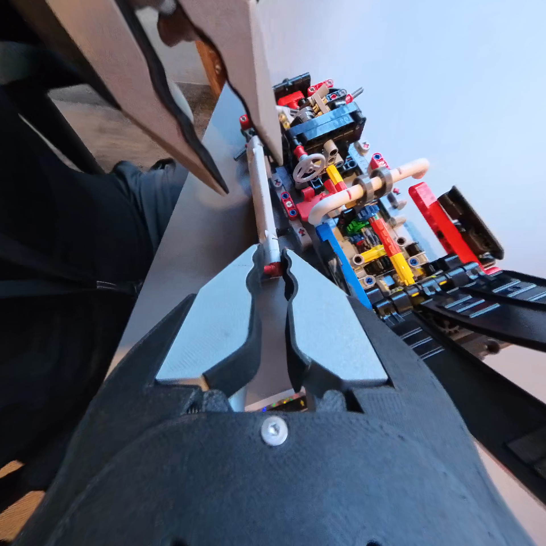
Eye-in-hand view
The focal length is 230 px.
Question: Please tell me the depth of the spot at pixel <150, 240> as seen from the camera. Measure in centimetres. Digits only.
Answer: 32.6

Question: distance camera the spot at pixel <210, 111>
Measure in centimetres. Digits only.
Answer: 112.6

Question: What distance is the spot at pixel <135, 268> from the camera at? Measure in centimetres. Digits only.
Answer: 28.5

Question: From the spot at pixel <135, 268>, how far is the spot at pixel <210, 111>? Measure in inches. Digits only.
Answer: 45.7

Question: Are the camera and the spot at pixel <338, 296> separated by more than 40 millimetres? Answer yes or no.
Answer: yes

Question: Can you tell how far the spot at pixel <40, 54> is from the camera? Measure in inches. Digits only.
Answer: 10.6

